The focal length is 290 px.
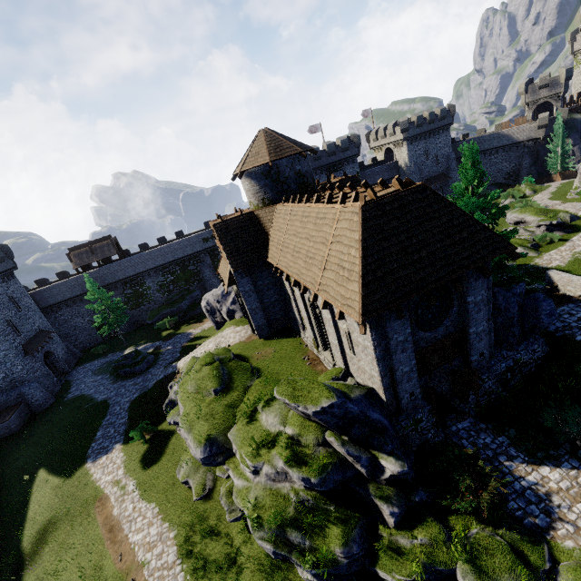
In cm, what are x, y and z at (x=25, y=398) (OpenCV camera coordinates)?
(-2803, 1149, 3077)

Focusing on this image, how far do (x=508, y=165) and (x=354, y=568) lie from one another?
67.8 m

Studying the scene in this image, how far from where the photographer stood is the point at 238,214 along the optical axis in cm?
2214

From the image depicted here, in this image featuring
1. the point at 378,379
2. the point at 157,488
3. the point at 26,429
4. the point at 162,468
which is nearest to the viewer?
the point at 378,379

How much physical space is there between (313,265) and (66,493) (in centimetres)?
2360

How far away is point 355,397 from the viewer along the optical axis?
11.5 m

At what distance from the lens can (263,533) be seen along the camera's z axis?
36.9 ft

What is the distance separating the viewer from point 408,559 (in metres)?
9.71

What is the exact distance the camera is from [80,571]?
15.7 meters

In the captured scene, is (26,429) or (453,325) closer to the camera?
(453,325)

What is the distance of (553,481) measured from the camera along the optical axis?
10734mm

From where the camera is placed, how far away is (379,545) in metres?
10.3

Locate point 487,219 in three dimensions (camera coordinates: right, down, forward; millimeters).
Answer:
(9930, -3584, 14609)

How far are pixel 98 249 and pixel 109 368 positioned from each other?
18373 mm

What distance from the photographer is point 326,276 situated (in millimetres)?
12297

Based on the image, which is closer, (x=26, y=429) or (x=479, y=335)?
(x=479, y=335)

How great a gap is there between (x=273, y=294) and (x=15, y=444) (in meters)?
28.3

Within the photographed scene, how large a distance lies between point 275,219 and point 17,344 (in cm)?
3278

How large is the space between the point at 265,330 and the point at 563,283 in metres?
19.4

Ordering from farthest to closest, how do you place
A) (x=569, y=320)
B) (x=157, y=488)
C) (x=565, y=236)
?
(x=565, y=236)
(x=157, y=488)
(x=569, y=320)

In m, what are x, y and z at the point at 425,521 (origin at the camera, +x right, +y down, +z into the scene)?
(4.73, 8.11, 10.20)

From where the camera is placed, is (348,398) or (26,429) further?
(26,429)

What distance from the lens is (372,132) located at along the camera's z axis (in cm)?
5578
